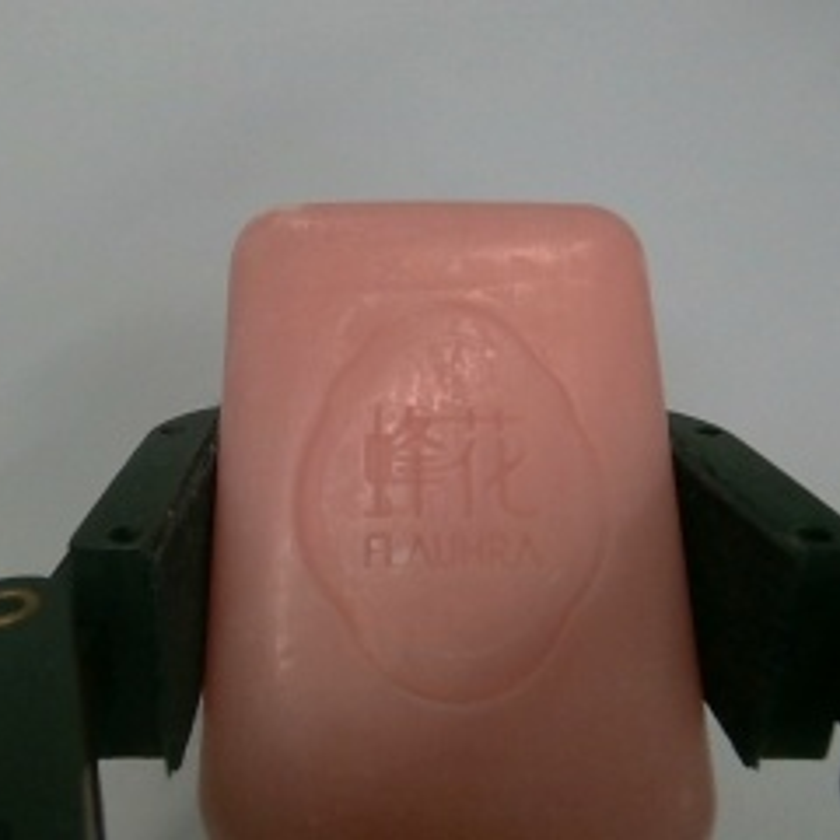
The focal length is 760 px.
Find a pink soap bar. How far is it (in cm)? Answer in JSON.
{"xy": [456, 684], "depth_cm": 6.9}
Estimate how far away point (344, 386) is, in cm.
7.6
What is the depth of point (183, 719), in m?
0.07
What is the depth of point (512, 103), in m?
0.19
